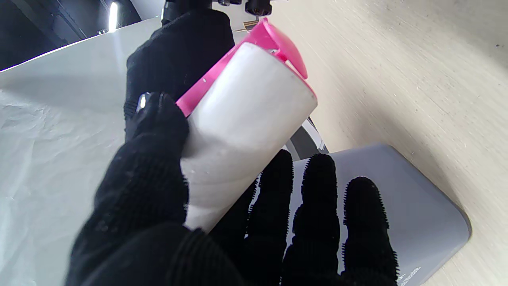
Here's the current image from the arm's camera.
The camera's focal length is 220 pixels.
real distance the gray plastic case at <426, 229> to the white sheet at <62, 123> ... 96.8 centimeters
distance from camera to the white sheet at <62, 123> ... 72.3 centimeters
